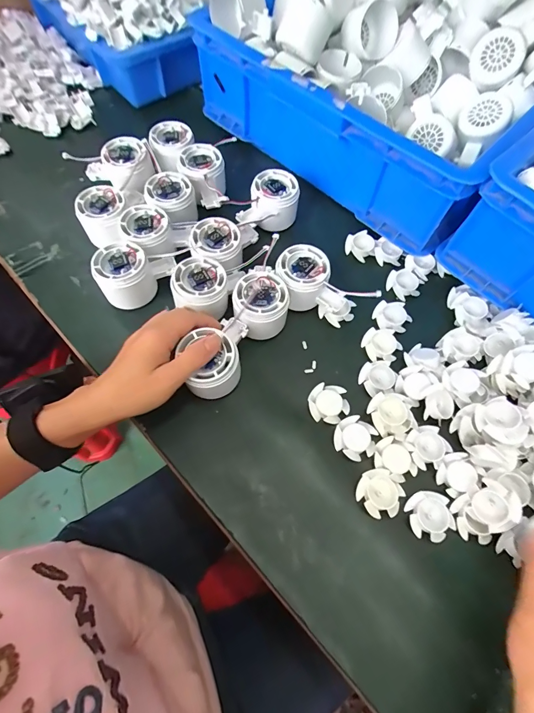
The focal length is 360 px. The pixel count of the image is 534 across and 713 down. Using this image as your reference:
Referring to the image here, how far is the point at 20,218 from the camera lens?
18.31 inches

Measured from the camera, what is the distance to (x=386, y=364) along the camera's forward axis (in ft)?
1.245

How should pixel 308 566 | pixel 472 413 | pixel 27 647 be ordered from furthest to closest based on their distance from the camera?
1. pixel 472 413
2. pixel 308 566
3. pixel 27 647

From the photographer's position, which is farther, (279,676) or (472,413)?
(279,676)

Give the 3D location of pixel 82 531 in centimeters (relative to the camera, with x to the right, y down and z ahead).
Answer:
(-24.3, 23.0, 46.6)

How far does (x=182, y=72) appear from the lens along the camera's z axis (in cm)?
57.3

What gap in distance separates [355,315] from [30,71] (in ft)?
2.005

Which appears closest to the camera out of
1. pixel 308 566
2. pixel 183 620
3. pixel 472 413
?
pixel 308 566

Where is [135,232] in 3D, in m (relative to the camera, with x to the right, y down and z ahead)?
(-0.146, -0.138, 0.394)

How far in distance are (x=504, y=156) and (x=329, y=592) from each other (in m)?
0.425

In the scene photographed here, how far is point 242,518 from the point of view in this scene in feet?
1.057

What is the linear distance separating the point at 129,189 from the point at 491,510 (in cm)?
50.9

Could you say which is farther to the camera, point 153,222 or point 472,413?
point 153,222

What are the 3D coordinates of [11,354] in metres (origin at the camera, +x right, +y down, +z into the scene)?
(-0.422, -0.003, 0.587)

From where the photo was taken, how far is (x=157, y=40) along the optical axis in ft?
1.663

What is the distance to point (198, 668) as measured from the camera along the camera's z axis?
1.199 feet

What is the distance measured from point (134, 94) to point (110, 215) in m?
0.288

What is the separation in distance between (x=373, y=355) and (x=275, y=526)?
0.200m

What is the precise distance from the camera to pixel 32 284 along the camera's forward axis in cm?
41.4

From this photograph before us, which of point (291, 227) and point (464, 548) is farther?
point (291, 227)

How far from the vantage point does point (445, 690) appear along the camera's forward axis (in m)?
0.274

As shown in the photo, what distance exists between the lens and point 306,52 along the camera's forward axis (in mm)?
446

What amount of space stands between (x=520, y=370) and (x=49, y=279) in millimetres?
514
